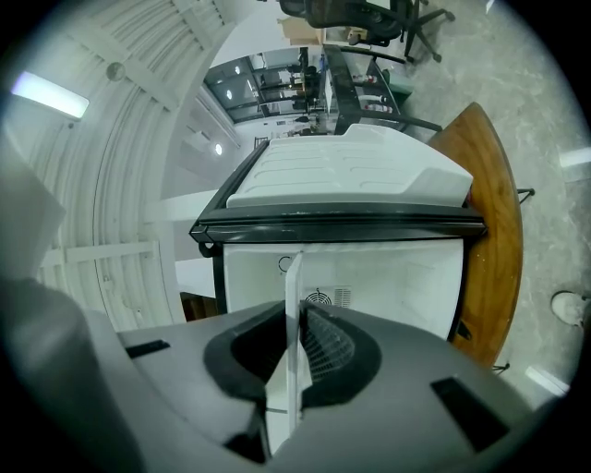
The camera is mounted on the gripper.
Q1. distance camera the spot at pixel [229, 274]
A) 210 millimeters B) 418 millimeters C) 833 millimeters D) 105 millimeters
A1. A) 210 millimeters

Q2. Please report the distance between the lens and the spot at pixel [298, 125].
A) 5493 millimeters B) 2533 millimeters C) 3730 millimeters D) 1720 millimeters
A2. A) 5493 millimeters

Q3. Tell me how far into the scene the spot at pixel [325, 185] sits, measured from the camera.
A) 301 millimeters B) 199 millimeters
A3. B) 199 millimeters

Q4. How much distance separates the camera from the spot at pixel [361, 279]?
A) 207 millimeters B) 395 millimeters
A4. B) 395 millimeters

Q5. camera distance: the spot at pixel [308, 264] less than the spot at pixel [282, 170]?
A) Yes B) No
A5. B) No

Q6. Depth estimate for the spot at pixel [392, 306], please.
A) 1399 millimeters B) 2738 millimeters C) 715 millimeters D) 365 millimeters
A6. D) 365 millimeters

